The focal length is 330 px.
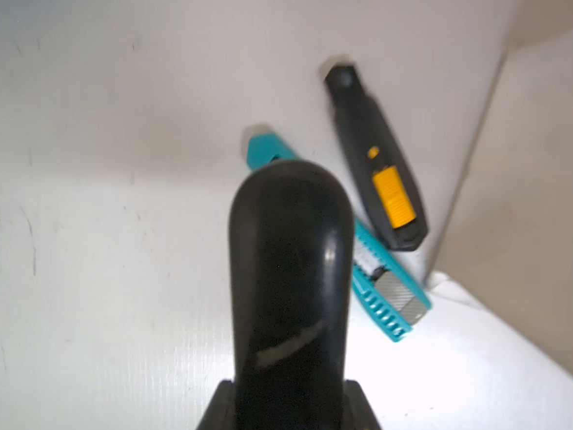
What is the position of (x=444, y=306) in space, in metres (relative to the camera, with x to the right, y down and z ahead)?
(0.101, 0.055, 0.209)

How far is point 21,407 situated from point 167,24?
234 mm

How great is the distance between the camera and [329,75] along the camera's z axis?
0.602 feet

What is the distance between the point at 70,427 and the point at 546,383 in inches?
12.13

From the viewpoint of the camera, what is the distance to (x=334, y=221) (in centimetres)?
7.0

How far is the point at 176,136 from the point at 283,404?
15.7 cm

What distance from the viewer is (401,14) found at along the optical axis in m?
0.19

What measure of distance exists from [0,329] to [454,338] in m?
0.28

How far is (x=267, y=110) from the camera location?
0.19m

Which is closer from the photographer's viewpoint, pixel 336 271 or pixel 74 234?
pixel 336 271

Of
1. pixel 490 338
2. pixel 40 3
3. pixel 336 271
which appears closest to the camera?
pixel 336 271

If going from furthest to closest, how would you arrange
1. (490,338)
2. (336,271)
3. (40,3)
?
(490,338) > (40,3) > (336,271)

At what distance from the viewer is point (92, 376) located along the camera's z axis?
0.20 metres

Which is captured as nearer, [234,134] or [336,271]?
[336,271]

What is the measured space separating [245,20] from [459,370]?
24.3 centimetres

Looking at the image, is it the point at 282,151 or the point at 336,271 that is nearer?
the point at 336,271

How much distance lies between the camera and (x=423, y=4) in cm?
19.0

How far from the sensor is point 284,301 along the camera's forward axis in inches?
2.82

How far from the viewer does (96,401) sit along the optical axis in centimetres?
20.5

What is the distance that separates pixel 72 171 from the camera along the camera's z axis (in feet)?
0.63

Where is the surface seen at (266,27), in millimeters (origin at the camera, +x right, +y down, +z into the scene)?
(-11, -102, 188)

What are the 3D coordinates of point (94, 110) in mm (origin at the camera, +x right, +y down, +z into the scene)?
(-111, -57, 189)

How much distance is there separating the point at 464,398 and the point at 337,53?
220mm
